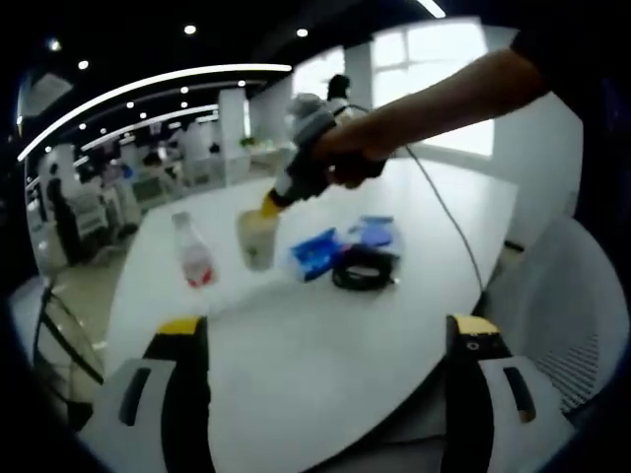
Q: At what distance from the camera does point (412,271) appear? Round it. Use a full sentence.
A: In this image, the depth of point (412,271) is roughly 15 in.
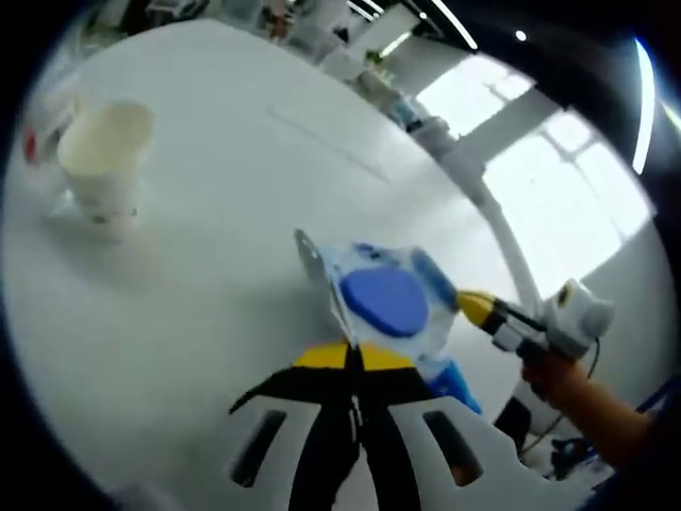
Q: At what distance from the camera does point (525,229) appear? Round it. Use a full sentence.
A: In this image, the depth of point (525,229) is roughly 73 in.
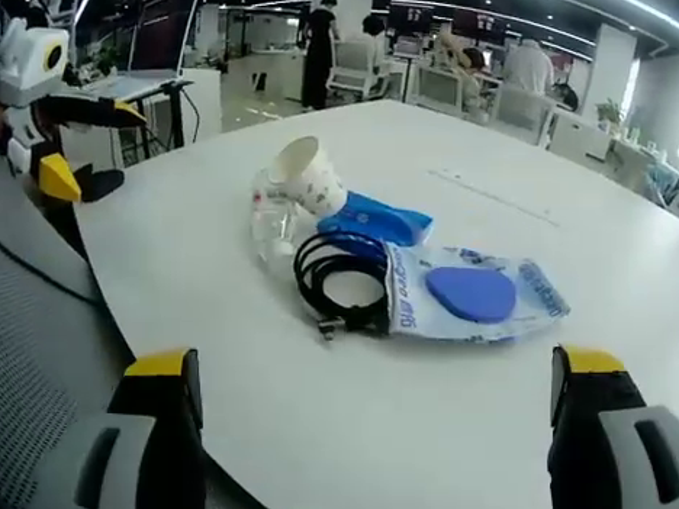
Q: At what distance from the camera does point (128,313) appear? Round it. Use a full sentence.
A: In this image, the depth of point (128,313) is roughly 10 in.
